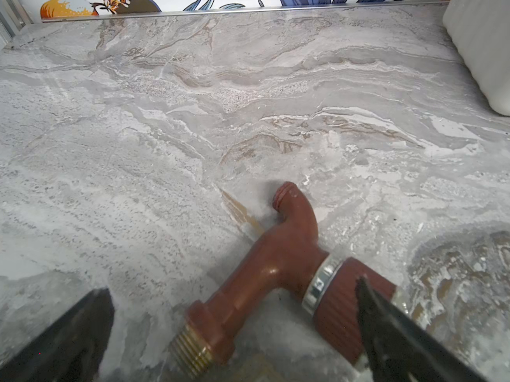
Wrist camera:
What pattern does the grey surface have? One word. Marbled
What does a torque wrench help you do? It lets you tighten a bolt or nut to a specific torque.
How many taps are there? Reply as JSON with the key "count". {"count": 1}
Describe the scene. A reddish-brown tap with a threaded end lies on a grey, streaked surface. The dark, blurry tips of the gripper show at the bottom edge, and part of a pale object is in the top right corner. A strip with a colourful design runs along the top edge.
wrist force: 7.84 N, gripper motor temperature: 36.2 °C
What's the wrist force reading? 7.84 N
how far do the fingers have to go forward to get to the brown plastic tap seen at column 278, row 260 0.036 meters from the fingertips.
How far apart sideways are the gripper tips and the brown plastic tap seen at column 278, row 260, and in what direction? Maybe 0.023 meters to the right.
